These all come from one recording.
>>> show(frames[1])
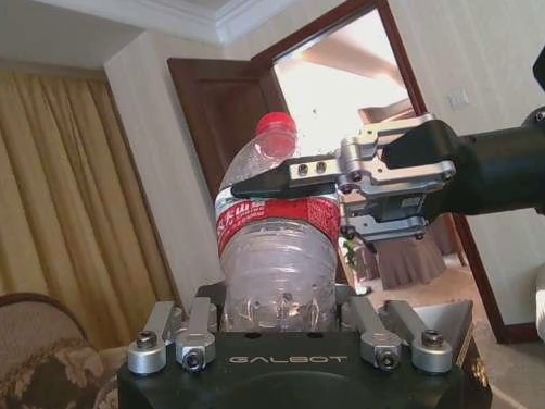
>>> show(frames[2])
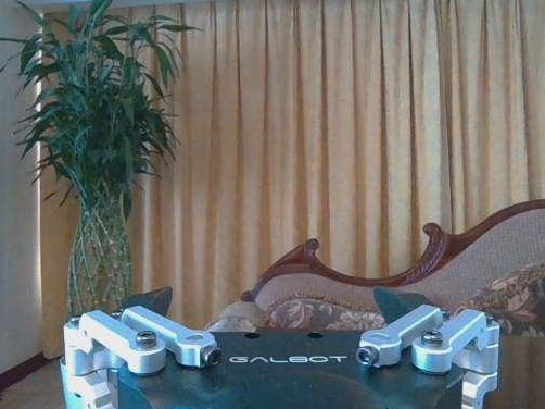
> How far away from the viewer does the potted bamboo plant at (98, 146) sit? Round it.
1.9 m.
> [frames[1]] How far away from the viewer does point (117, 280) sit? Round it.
2.7 m.
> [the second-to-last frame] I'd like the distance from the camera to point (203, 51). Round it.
2.7 m.
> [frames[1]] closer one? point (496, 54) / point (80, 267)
Point (496, 54).
